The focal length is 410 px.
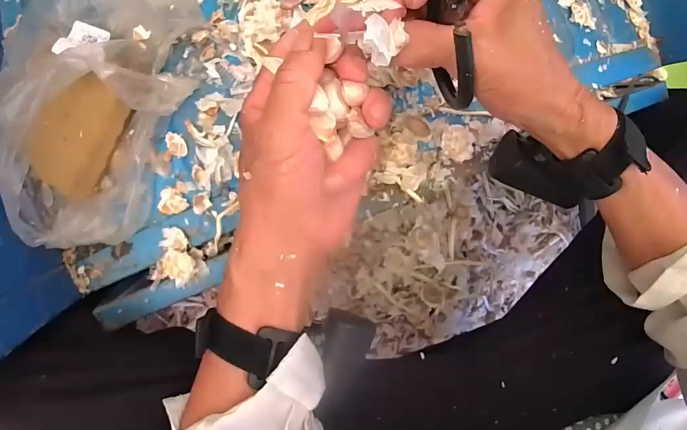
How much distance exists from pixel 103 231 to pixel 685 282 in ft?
1.243

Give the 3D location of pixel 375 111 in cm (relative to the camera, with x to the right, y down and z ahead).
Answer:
(1.6, -5.1, 19.9)

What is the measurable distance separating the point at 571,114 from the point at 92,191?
304 millimetres

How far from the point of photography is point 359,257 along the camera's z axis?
1.584 feet

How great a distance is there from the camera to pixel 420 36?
17.6cm

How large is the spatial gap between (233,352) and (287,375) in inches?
1.26

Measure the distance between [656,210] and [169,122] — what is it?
325 millimetres

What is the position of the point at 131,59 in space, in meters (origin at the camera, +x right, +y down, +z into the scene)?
(-0.137, -0.100, 0.225)

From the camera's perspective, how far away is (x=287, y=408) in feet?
0.659

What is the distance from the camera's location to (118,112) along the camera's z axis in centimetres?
23.6

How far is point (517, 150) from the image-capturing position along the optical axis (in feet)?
0.815

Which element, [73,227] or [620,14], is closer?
[73,227]

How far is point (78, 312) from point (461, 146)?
314 mm

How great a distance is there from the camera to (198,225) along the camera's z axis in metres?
0.276

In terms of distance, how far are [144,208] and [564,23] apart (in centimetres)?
38.4

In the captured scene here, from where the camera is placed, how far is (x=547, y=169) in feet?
0.755

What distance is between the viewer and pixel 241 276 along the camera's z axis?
20.7 cm

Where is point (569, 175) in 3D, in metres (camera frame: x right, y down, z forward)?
(0.134, -0.024, 0.216)

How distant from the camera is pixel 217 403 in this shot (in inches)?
7.99
